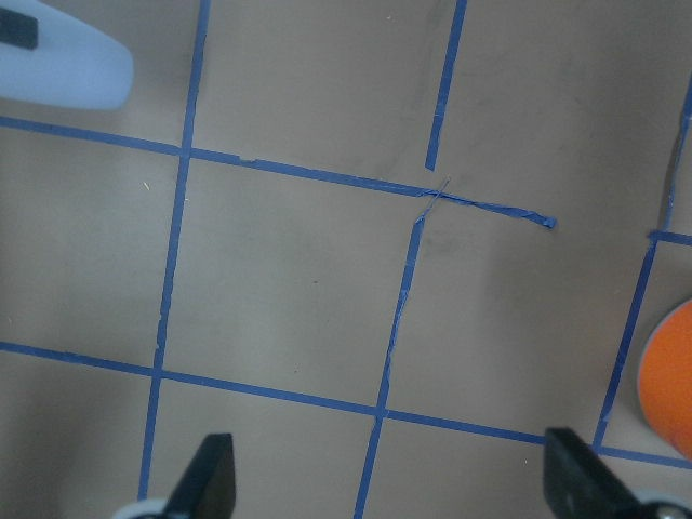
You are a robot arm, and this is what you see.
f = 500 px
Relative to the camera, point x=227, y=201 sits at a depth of 50.9 cm.
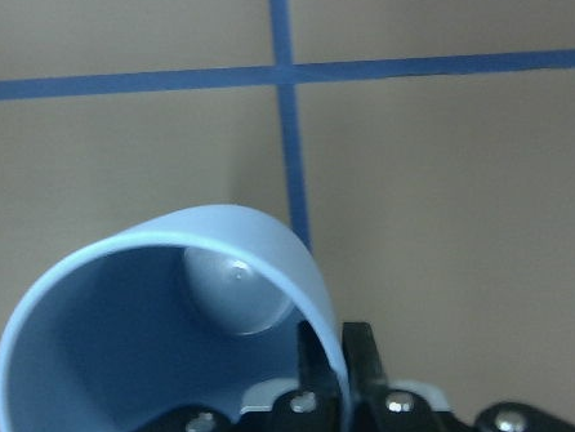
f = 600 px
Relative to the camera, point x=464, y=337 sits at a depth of 32.6 cm.
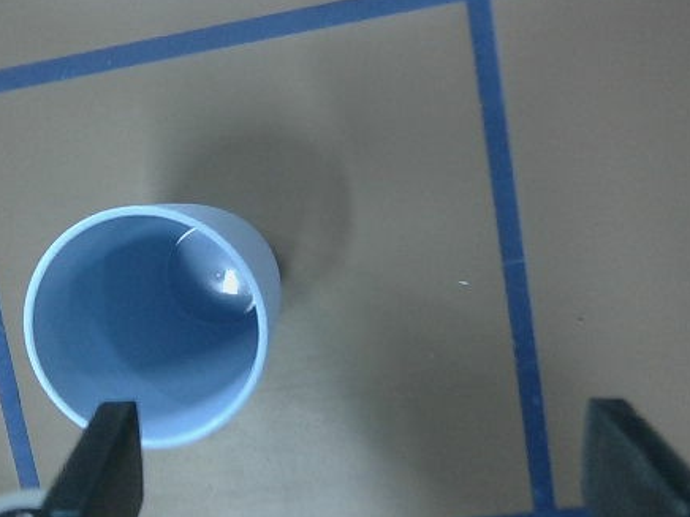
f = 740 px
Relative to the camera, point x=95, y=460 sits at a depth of 11.9 cm.
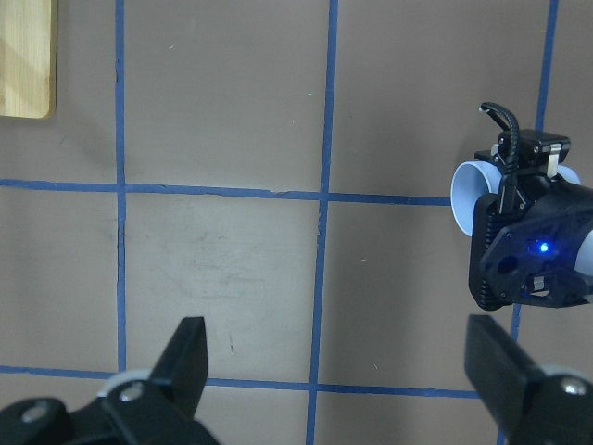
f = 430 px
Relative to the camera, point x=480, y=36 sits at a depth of 48.1 cm.
